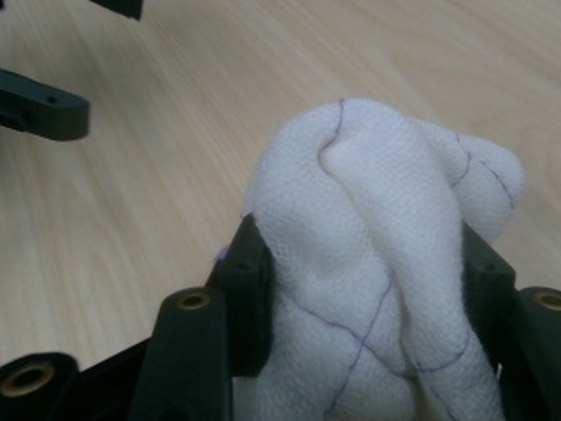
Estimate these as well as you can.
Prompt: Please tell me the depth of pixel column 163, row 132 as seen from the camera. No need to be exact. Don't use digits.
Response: twenty-one centimetres

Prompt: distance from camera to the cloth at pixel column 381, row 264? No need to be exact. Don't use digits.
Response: eight centimetres

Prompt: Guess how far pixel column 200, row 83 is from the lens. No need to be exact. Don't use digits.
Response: twenty-two centimetres

